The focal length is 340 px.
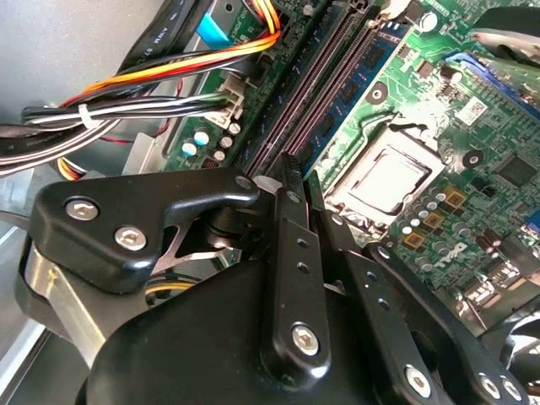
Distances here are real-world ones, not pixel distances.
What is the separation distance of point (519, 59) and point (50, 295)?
0.173 meters

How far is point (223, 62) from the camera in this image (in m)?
0.124

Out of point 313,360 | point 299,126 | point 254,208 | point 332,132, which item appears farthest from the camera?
point 299,126

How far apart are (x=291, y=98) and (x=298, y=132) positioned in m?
0.019

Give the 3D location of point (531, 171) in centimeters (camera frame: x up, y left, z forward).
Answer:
(1.7, -15.7, 19.7)

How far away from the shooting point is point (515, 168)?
19.6cm

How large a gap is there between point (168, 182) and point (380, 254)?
7.6 centimetres

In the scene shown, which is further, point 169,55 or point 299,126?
point 299,126

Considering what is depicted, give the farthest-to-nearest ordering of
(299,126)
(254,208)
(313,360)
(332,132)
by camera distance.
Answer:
(299,126), (332,132), (254,208), (313,360)

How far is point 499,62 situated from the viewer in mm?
132

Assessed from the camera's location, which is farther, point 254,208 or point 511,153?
point 511,153

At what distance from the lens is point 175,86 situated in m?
0.176

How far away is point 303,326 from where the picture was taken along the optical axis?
0.069 metres

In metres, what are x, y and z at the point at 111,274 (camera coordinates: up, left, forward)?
(-0.016, 0.033, 0.069)

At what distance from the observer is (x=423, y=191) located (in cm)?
20.3

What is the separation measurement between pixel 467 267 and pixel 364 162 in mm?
127

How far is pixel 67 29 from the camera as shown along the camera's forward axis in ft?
0.563

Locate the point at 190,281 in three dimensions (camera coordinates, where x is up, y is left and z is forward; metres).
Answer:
(-0.053, 0.051, 0.217)

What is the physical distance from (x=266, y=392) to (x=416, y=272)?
8.48 inches

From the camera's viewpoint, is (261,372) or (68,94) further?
(68,94)

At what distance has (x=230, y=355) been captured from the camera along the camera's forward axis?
0.064 m

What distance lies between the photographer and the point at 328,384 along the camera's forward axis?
66 mm

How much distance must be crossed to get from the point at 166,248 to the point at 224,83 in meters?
0.086
